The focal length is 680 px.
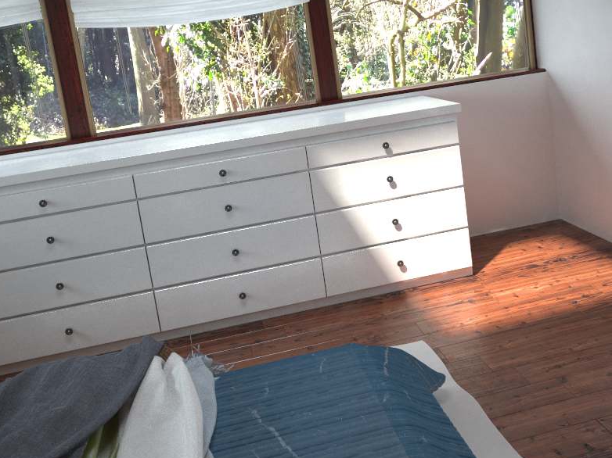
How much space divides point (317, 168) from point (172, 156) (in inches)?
26.0

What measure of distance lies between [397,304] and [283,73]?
1.41 meters

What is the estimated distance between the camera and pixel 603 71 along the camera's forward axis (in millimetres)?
3322

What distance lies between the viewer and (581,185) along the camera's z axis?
3789 millimetres

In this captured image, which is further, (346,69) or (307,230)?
(346,69)

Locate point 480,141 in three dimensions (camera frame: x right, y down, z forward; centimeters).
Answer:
(102, -50, 390)

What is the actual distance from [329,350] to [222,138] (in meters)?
1.28

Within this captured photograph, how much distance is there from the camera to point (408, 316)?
3141 millimetres

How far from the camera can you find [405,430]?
5.91ft

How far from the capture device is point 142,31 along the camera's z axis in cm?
357

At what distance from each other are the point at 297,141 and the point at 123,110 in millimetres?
1090

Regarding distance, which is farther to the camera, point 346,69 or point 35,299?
point 346,69

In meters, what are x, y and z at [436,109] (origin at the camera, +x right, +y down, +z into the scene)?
(0.62, -0.57, 3.20)

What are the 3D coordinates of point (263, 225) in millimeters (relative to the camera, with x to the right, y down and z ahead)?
(-196, -20, 3205)

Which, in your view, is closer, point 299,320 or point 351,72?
point 299,320

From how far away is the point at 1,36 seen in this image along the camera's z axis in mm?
3466

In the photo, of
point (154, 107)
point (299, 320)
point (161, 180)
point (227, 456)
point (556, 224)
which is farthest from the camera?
point (556, 224)

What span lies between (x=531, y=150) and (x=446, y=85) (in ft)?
2.16

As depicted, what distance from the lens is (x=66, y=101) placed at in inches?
142

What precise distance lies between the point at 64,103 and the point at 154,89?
46 cm

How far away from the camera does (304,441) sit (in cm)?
182

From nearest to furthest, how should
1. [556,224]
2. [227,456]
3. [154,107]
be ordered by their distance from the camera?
[227,456] < [154,107] < [556,224]

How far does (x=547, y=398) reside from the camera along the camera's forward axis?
236cm
